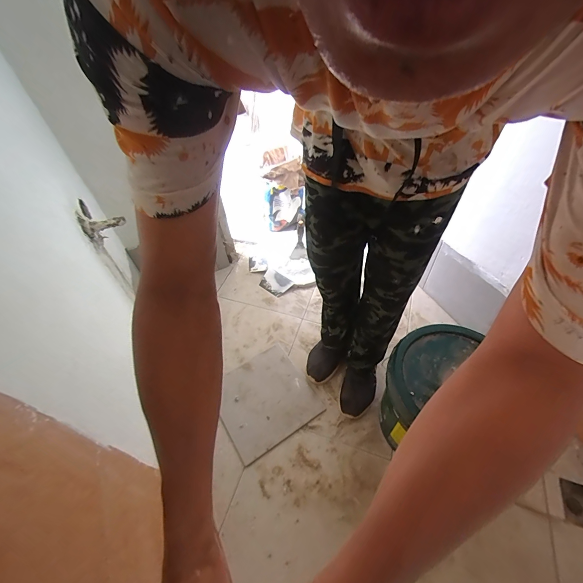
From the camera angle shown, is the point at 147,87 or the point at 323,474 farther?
the point at 323,474

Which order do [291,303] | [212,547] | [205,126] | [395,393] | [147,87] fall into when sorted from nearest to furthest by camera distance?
1. [147,87]
2. [205,126]
3. [212,547]
4. [395,393]
5. [291,303]

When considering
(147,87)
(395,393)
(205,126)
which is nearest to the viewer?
(147,87)

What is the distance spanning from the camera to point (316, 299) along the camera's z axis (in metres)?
1.369

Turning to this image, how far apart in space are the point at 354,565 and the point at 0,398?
345 millimetres

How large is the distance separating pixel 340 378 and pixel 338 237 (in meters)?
0.590

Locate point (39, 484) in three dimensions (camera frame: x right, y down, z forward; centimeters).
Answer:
(-24.2, 18.6, 29.1)

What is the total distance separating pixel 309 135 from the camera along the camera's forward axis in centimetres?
59.1

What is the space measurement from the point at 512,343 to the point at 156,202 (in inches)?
11.57

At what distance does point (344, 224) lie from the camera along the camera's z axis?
701mm

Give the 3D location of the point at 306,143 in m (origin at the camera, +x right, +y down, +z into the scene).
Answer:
(0.030, -0.296, 0.605)

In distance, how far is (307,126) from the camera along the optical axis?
0.581 meters

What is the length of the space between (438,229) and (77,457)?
2.367 feet

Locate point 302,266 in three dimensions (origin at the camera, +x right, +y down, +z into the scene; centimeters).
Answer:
(5.3, -12.2, 149.2)

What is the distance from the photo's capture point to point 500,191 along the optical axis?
0.858m

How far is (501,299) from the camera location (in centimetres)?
117.4

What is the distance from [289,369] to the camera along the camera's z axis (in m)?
1.143

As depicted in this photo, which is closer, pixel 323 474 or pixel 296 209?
pixel 323 474

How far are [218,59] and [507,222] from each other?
98.5 cm

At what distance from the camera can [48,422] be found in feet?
1.113

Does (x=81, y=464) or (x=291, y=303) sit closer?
(x=81, y=464)

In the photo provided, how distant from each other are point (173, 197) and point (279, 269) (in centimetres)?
127.0

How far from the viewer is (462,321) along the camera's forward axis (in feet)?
4.015
